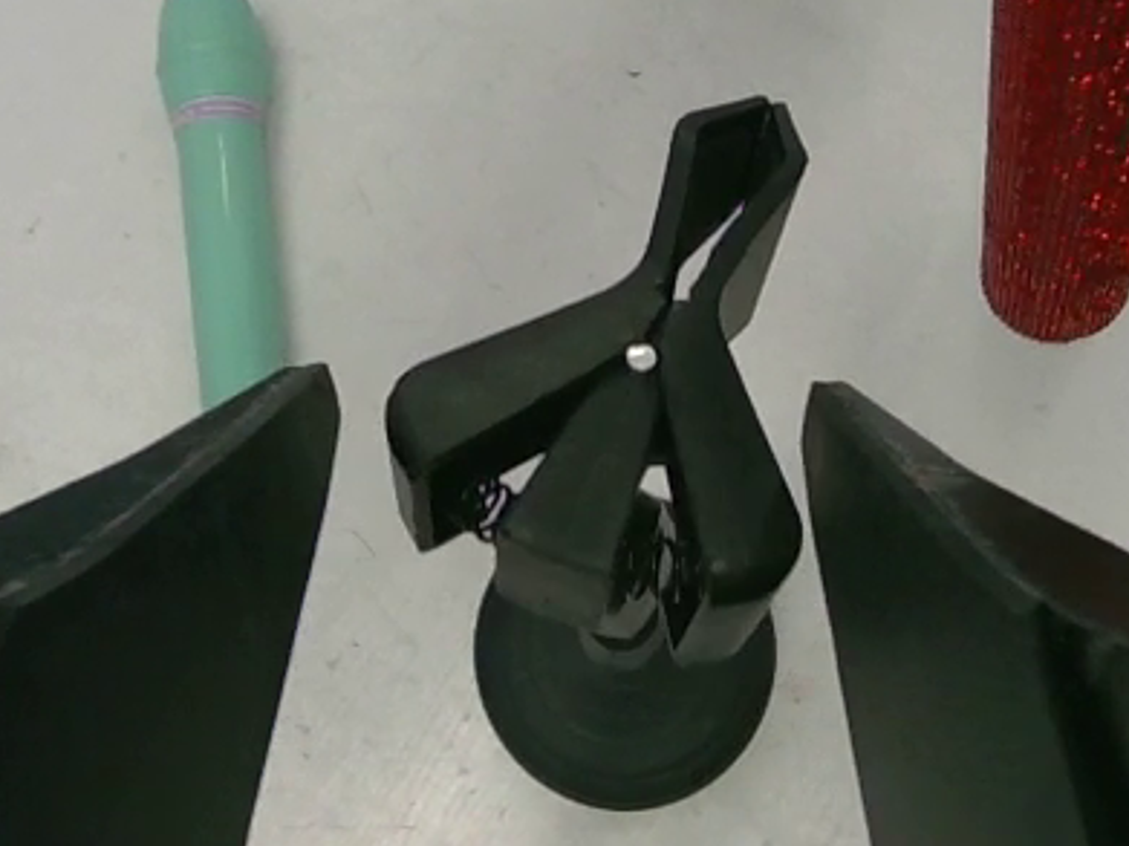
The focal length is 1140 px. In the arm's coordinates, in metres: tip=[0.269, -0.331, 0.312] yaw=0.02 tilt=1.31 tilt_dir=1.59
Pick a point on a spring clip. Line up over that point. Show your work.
Spring clip: pixel (636, 373)
Spot straight below the gripper: (562, 400)
Offset right in the picture ≈ 0.010 m
Offset up in the picture ≈ 0.001 m
Picture right, in the arm's axes = (cos(yaw), sin(yaw)) = (cos(0.02), sin(0.02)) = (1.000, 0.020)
Picture up, in the arm's axes = (-sin(yaw), cos(yaw)) = (-0.020, 1.000)
Move = offset right × picture right + offset up × picture up = 0.010 × (1.000, 0.020) + 0.001 × (-0.020, 1.000) = (0.010, 0.001) m
Target = tip + move = (0.269, -0.331) + (0.010, 0.001) = (0.279, -0.330) m
Distance to move = √(0.010² + 0.001²) = 0.010 m
Lined up before moving (within 0.02 m)? 0.010 < 0.02, so yes
